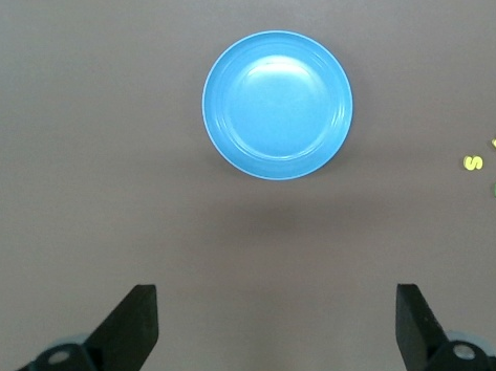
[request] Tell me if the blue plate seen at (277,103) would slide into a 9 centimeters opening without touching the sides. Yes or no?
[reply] no
